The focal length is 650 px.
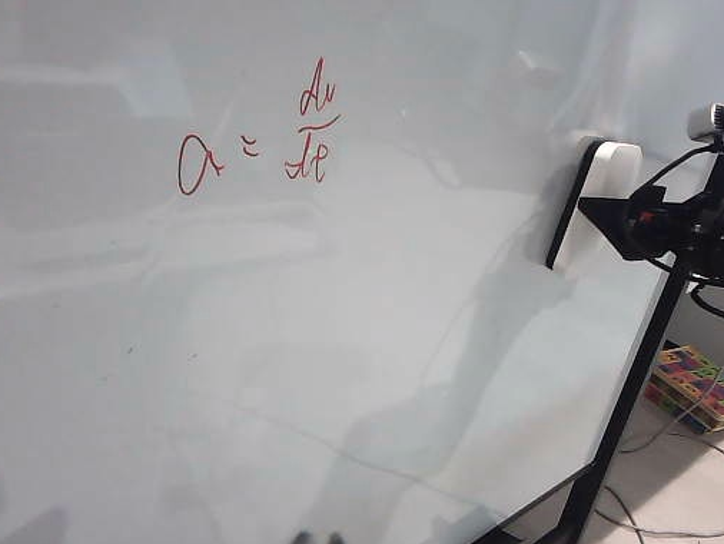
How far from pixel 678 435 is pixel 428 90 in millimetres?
1836

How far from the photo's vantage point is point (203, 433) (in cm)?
40.7

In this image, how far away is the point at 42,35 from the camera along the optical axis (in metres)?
0.26

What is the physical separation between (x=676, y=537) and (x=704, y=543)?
0.235 ft

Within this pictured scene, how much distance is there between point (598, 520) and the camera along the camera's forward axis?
1.52 metres

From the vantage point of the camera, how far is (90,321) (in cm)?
32.5

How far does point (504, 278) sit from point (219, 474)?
295mm

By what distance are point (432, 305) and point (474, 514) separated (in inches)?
14.16

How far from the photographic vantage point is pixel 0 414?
31.3cm

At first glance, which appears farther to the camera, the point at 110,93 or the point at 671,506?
the point at 671,506

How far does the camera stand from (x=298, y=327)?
0.42 metres

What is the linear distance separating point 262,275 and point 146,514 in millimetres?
167

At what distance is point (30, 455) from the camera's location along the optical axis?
0.33 m

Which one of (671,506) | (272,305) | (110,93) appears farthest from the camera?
(671,506)

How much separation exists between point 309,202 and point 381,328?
0.448ft

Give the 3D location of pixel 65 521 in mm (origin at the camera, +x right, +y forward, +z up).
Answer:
(-165, 364, -139)

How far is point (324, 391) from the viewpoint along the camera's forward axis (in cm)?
47.1

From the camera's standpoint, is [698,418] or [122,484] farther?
[698,418]

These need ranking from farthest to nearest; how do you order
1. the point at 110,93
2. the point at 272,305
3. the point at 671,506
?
the point at 671,506
the point at 272,305
the point at 110,93

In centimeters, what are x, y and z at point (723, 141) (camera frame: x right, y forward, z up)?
(28.3, 50.7, 10.2)

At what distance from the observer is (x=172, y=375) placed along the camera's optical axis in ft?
1.22

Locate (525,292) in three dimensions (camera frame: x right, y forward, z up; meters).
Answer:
(0.156, 0.613, -0.020)

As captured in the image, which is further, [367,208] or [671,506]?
[671,506]
